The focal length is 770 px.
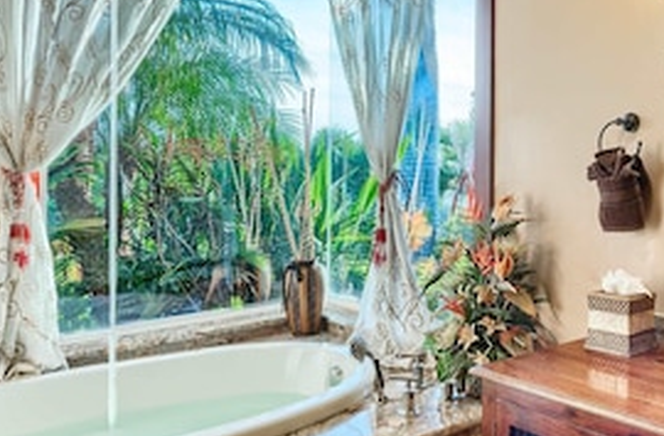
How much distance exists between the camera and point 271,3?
375 cm

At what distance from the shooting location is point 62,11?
3.09 m

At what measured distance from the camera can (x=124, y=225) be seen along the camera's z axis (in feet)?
11.4

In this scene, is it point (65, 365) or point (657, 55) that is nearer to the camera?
point (657, 55)

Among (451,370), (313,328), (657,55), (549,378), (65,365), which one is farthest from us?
(313,328)

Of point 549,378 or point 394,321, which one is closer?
point 549,378

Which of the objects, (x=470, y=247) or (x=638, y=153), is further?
(x=470, y=247)

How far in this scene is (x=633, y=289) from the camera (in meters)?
1.93

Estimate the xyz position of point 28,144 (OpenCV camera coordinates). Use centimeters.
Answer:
(-102, -24, 301)

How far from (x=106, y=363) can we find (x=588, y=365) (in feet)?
6.72

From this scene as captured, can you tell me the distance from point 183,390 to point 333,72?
1.62 meters

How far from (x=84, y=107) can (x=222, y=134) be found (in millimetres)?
677

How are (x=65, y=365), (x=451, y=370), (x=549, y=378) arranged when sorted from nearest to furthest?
(x=549, y=378) → (x=451, y=370) → (x=65, y=365)

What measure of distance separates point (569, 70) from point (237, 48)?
5.75 feet

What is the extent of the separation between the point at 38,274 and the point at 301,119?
137cm

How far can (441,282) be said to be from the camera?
2.64 meters

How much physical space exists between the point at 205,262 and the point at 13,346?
904 mm

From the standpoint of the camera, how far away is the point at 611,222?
2144 mm

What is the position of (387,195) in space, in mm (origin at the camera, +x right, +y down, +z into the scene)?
(238, -85, 3136)

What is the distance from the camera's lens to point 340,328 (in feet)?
11.8

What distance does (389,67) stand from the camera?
10.2 ft

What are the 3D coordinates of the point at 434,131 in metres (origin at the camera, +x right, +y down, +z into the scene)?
(0.44, -0.36, 3.25)

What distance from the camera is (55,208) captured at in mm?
3345
